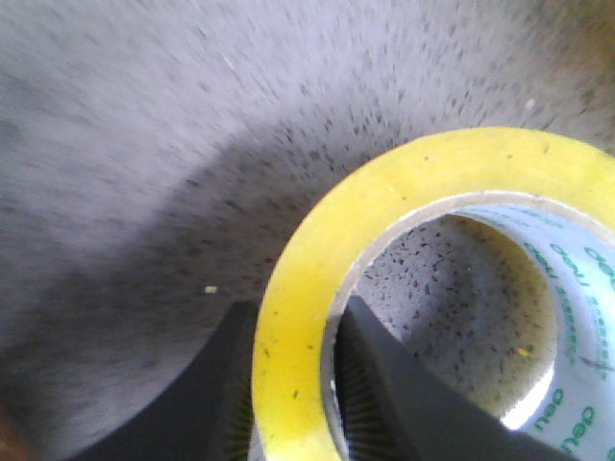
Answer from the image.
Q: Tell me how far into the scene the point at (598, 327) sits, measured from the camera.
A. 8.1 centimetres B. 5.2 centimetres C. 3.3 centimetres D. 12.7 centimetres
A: D
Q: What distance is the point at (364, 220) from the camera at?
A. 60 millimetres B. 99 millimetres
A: B
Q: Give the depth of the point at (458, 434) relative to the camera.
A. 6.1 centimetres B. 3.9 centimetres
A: A
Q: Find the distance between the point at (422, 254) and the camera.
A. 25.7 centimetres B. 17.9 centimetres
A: B
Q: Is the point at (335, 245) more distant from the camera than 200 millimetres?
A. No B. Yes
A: A
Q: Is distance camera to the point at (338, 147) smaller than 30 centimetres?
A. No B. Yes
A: B
